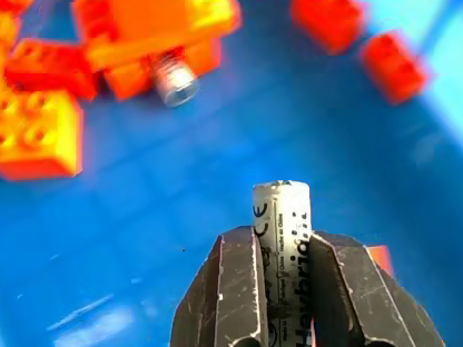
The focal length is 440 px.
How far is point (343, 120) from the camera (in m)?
0.197
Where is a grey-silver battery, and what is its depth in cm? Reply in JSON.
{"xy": [175, 80], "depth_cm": 19.0}
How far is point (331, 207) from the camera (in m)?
0.184
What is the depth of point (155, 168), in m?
0.190
